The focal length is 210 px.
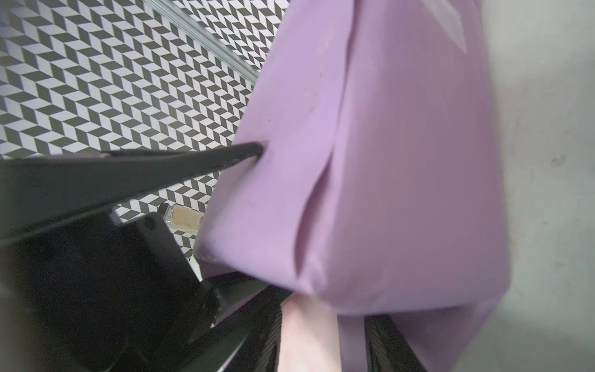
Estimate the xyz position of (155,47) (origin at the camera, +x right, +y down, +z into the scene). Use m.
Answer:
(-0.399, -0.353, 0.568)

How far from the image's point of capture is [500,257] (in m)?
0.078

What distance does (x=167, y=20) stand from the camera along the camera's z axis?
57.9cm

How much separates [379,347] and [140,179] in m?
0.093

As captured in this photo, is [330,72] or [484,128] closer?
[330,72]

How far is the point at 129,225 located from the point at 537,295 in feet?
0.547

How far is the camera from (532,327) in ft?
0.209

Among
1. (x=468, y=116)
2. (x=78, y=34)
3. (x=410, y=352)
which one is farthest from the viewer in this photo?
(x=78, y=34)

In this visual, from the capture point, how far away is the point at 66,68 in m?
0.477

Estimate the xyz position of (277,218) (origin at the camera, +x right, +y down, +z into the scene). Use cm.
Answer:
(-0.7, 0.9, 6.2)

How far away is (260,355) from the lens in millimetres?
72

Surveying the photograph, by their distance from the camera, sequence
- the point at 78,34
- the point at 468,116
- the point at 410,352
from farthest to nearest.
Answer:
the point at 78,34 → the point at 468,116 → the point at 410,352

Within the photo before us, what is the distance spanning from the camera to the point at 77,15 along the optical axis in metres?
0.486

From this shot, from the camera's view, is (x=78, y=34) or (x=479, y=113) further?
(x=78, y=34)

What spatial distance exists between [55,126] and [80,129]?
0.129 feet

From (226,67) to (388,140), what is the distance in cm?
75.6

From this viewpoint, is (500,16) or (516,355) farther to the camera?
(500,16)

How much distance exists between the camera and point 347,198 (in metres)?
0.052

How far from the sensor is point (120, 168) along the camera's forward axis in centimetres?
6.3

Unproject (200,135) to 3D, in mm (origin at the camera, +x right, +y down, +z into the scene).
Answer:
(-313, -144, 643)

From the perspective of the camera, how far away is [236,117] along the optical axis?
70.7 centimetres

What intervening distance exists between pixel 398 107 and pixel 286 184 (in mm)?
42

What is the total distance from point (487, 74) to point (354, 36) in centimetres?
7.2
